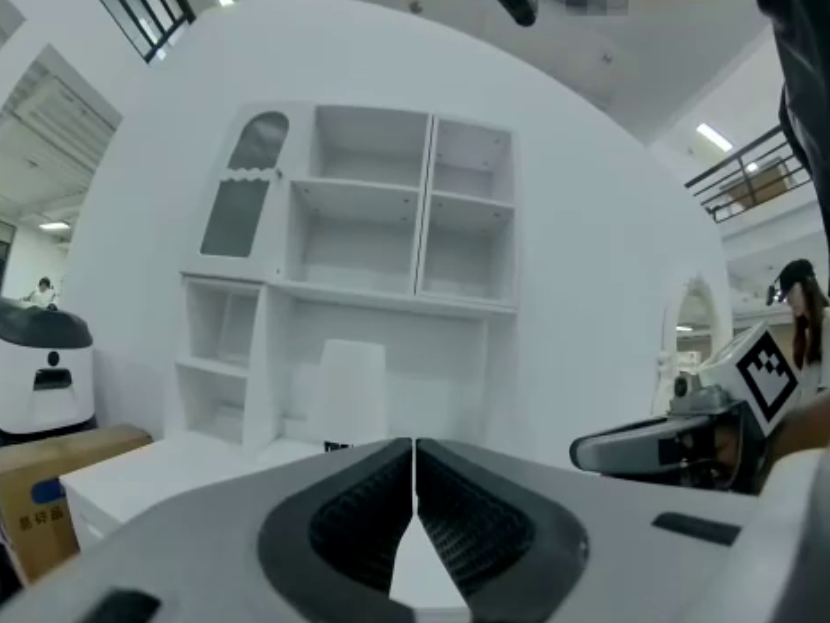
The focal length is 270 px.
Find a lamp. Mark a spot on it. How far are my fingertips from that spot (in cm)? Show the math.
Where the fingertips would meet: at (431, 433), depth ≈ 11.0 cm
Lamp: at (350, 386), depth ≈ 43.9 cm
Forward = object depth − fingertip depth = 43.9 − 11.0 = 32.9 cm
Right of the fingertips ≈ -11.3 cm
Down from the fingertips ≈ 7.7 cm
Distance = √(forward² + right² + down²) = √(32.9² + (-11.3)² + 7.7²) = 35.6 cm
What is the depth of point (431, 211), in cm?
83.5
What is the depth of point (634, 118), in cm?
268.6
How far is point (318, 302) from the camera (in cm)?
90.7
